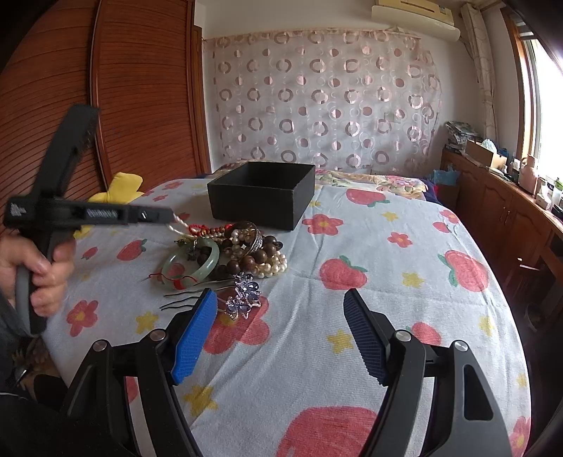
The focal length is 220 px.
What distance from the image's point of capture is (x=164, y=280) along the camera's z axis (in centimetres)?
20.8

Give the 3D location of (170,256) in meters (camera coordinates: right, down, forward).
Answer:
(-0.134, 0.024, 0.240)

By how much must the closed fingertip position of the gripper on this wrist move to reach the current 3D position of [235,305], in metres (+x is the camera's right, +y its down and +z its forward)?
(-0.037, 0.018, 0.034)

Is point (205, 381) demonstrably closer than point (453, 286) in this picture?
Yes

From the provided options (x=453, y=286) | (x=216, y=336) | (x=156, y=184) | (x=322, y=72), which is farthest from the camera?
(x=322, y=72)

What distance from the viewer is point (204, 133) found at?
2103 mm

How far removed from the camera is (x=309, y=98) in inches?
68.12

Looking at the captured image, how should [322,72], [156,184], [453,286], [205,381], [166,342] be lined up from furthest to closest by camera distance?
[322,72] > [156,184] > [453,286] > [205,381] > [166,342]

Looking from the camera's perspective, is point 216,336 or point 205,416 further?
point 216,336

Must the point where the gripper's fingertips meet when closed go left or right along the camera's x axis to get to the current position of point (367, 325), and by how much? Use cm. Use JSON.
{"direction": "right", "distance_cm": 3.4}

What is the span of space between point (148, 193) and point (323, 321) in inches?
19.40

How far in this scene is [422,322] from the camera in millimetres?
150

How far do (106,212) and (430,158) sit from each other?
2.348m

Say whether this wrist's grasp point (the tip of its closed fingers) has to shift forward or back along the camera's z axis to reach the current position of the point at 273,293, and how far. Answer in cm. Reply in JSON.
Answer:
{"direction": "forward", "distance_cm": 6.6}

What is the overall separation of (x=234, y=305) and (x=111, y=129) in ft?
3.273

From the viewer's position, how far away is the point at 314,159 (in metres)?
2.060

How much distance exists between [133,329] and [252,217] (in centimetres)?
20.3

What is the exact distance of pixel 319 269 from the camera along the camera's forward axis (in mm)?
220

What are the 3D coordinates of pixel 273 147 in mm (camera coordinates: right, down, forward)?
(-74, -916, 2097)

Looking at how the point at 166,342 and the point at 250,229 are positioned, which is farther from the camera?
the point at 250,229

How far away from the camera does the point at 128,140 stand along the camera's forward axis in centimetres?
76.0

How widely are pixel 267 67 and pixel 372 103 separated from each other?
1062 millimetres

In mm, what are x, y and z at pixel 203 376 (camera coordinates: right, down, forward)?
(-55, 100, 126)

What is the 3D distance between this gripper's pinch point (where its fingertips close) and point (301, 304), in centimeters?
6.0

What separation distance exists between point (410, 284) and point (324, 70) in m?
2.100

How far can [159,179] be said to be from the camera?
3.378ft

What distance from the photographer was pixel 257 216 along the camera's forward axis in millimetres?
287
